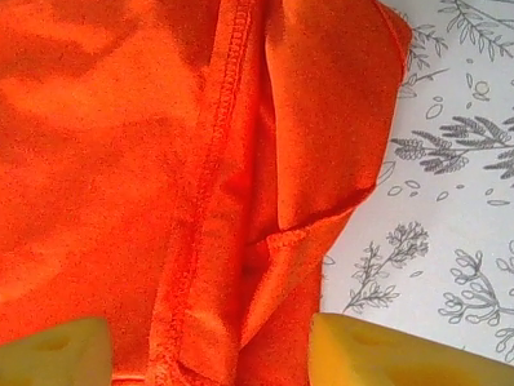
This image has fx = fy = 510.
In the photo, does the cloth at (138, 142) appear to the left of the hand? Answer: yep
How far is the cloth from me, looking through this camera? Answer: 0.262 metres
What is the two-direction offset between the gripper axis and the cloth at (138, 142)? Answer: 0.034 metres left and 0.037 metres down
